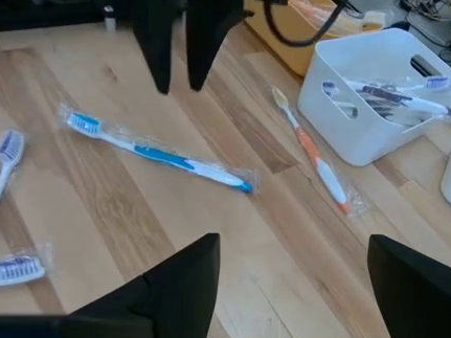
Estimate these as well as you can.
<question>To reach the blue-and-white toothbrush near [159, 153] starting at the orange-and-white toothbrush near [328, 179], which would be the wrong way to move in the image, left or right?</question>
<answer>Right.</answer>
<question>If the orange-and-white toothbrush near [328, 179] were pushed sideways toward the image's nearest edge, would it go left or right?</question>
<answer>Right.</answer>
